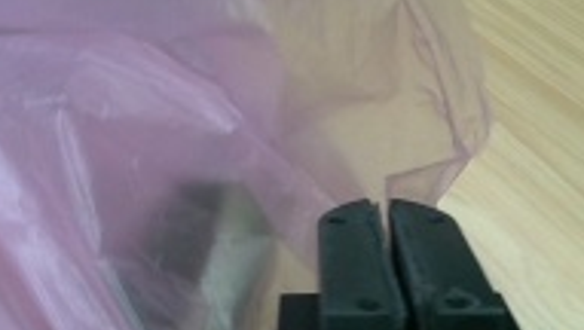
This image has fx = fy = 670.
Query: how much further is pixel <499, 84> than pixel <558, 288> from the cam
A: 5.4 cm
B: 18.1 cm
C: 9.9 cm
D: 2.9 cm
Result: C
Query: Pixel <405, 307> or pixel <539, 41>, farther from camera?
A: pixel <405, 307>
B: pixel <539, 41>
Result: B
Query: How far is pixel <405, 307> away from pixel <539, 41>?
A: 19.1 cm
B: 39.2 cm
Result: B
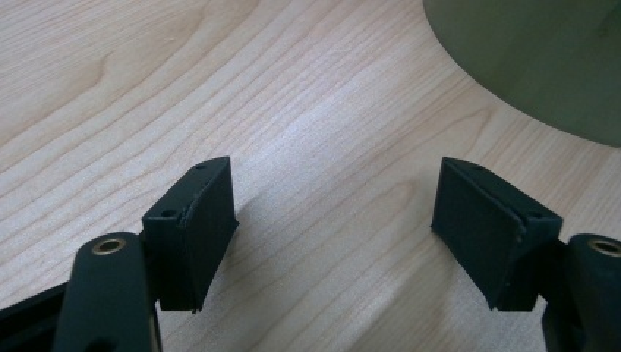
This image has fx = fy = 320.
Query: How far is pixel <82, 194> away from pixel <49, 229>?
Result: 1.4 cm
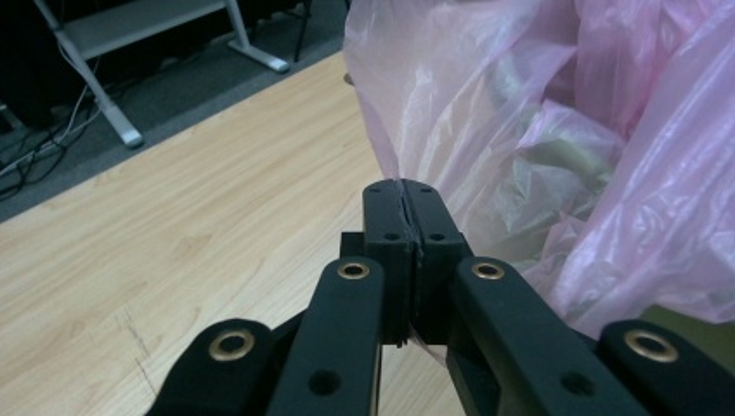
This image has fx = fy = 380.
Query: How far is pixel <123, 262> away from pixel <71, 366>?
A: 19.1 cm
B: 9.2 cm
Result: B
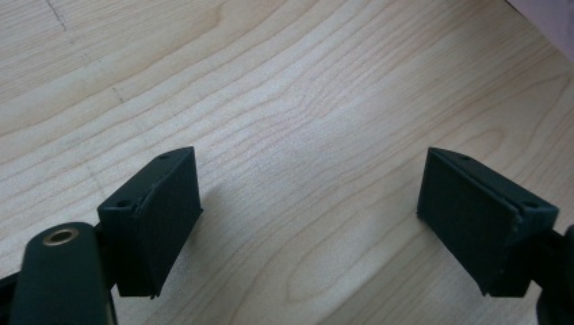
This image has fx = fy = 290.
Query: How far is pixel <218, 308> away from pixel <569, 110>?
A: 15.6 cm
B: 8.9 cm
Result: A
